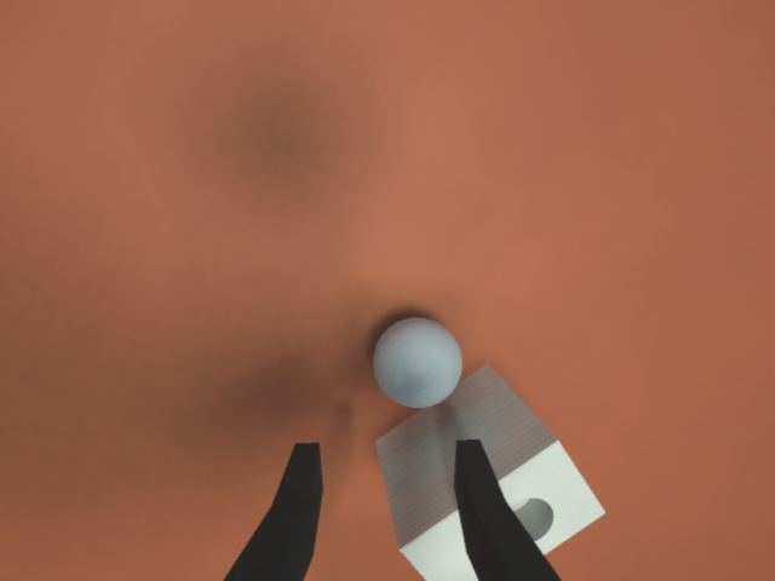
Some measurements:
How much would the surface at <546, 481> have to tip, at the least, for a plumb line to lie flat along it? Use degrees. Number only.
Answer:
90
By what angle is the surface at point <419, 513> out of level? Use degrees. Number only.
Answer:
90
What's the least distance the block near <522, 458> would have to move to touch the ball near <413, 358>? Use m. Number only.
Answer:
0.012
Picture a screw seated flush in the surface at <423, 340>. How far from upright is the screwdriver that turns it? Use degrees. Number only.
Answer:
50
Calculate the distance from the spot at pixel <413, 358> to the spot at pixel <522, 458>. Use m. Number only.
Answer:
0.055
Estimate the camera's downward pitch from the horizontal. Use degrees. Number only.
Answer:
74
